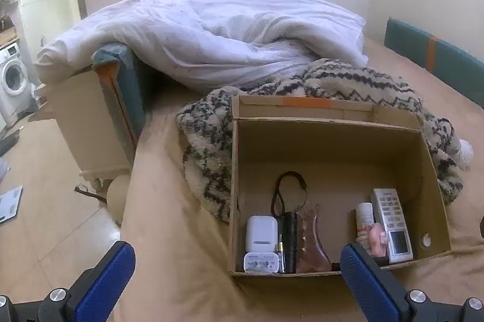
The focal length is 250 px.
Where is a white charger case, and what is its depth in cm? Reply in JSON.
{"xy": [261, 238], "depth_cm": 31.1}
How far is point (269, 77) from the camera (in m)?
0.63
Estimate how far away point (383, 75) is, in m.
0.53
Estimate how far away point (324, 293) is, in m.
0.27
